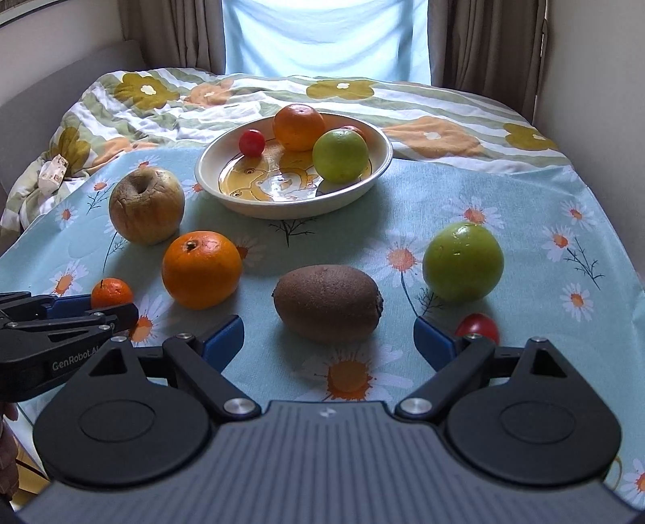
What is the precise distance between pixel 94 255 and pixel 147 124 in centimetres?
95.2

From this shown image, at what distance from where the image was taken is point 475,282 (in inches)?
6.67

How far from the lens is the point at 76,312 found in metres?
0.16

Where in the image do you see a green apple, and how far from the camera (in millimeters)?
(463, 262), 171 millimeters

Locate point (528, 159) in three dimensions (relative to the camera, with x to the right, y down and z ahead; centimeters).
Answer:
(55.3, -24.5, 66.1)

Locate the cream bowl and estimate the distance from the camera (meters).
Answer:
(281, 210), 0.231 meters

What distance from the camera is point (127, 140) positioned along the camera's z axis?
0.87m

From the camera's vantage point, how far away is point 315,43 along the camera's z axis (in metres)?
1.31

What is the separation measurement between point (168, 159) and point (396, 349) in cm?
37.8

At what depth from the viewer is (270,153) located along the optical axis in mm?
340

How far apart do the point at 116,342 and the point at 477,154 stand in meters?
0.81

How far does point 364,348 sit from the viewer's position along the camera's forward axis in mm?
177

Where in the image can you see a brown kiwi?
(327, 301)

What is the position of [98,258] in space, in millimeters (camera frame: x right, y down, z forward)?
(-230, 9, 240)

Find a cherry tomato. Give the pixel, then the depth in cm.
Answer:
(477,325), 15.9 cm

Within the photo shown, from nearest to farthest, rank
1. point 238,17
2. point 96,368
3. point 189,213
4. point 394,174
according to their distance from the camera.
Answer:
point 96,368 < point 189,213 < point 394,174 < point 238,17

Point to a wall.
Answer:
(596, 81)

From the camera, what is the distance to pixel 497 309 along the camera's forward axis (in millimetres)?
189

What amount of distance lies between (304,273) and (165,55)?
5.815ft

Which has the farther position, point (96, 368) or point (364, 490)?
point (96, 368)

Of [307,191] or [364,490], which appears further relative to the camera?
[307,191]

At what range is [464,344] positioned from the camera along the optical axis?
91 mm
